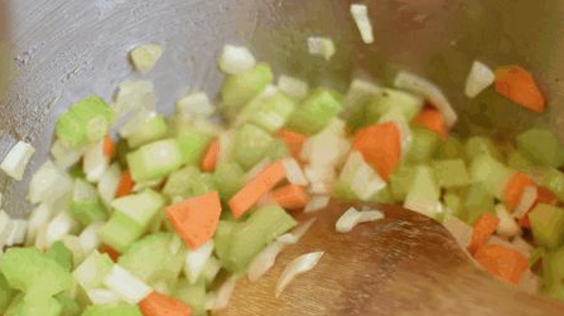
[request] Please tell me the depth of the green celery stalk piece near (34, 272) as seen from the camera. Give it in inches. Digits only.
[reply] 9.6
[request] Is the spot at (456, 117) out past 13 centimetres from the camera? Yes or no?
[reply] Yes.
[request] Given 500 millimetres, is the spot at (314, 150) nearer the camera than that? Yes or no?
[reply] Yes.
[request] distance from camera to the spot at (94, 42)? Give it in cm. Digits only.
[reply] 25.0
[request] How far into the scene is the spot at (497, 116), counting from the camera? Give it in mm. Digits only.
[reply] 268
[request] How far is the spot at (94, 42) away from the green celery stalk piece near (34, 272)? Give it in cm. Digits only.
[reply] 5.5
